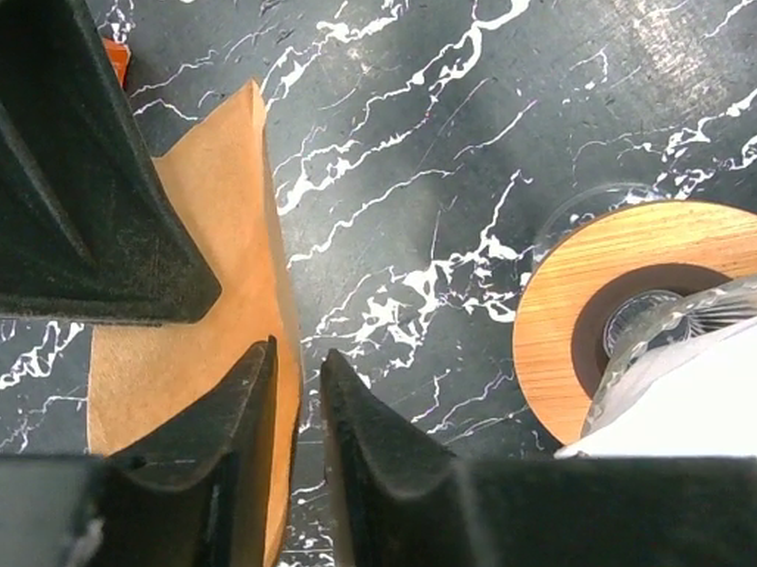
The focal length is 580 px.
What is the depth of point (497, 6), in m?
0.317
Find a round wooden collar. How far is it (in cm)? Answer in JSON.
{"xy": [679, 246], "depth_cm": 18.6}
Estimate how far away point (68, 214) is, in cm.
11.0
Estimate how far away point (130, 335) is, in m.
0.130
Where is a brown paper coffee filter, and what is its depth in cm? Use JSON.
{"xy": [149, 371], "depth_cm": 12.9}
